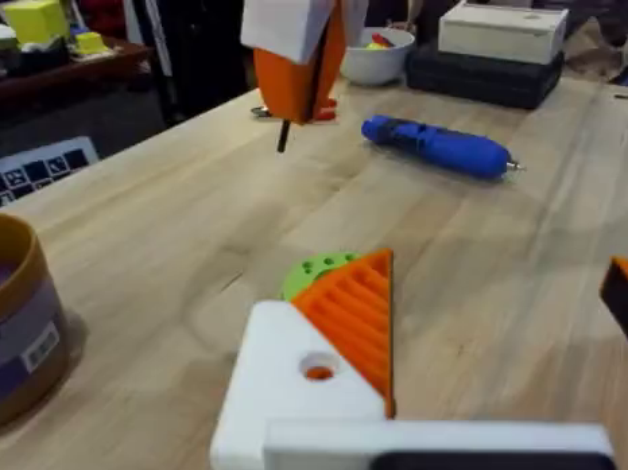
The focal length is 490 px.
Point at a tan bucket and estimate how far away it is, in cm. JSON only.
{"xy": [12, 352], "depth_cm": 30.4}
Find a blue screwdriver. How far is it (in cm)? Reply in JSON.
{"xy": [438, 143], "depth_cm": 59.9}
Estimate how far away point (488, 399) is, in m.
0.342
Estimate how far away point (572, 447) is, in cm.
10.0
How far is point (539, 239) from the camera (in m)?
0.494
